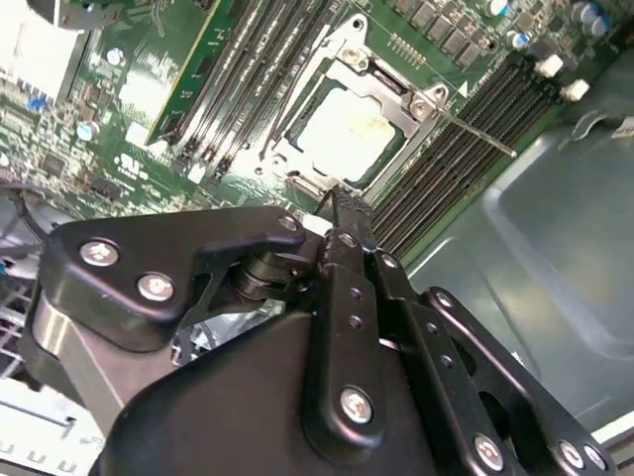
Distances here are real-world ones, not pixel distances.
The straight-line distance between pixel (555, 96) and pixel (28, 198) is 0.31 m.
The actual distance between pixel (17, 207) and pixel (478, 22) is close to 0.28 m.
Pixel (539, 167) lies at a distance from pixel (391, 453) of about 0.20 m.
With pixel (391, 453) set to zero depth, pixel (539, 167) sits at 0.15 m.
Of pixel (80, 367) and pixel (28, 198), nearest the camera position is pixel (80, 367).
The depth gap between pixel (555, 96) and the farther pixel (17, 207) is 0.04 m.
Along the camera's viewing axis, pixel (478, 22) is 0.19 m out.
